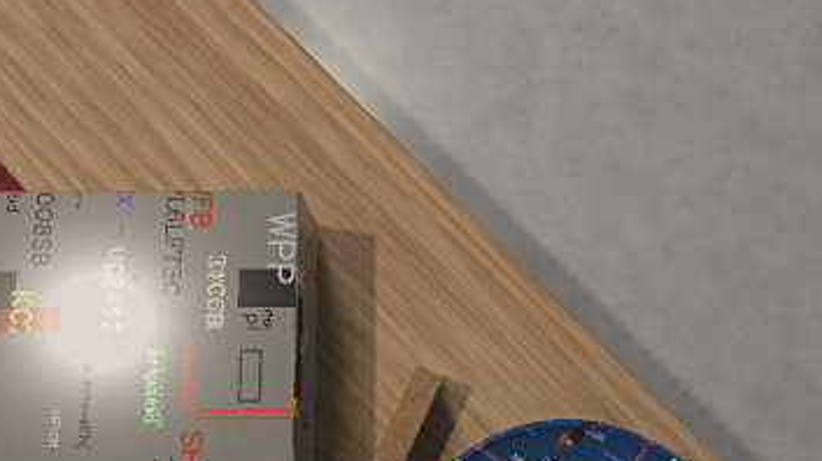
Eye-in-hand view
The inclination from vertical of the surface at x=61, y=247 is 90 degrees.
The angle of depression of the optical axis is 78 degrees.
